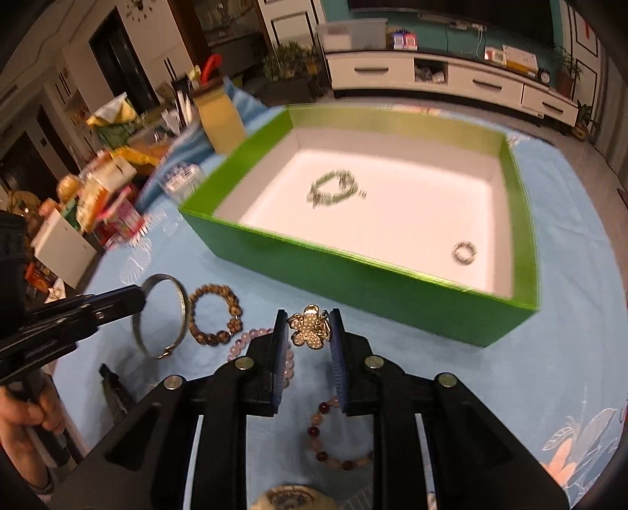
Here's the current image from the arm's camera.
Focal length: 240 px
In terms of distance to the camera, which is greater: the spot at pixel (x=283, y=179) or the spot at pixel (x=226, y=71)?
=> the spot at pixel (x=226, y=71)
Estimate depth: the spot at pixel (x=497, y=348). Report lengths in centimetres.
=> 13.3 centimeters
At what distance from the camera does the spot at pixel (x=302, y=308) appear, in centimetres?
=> 19.3 centimeters
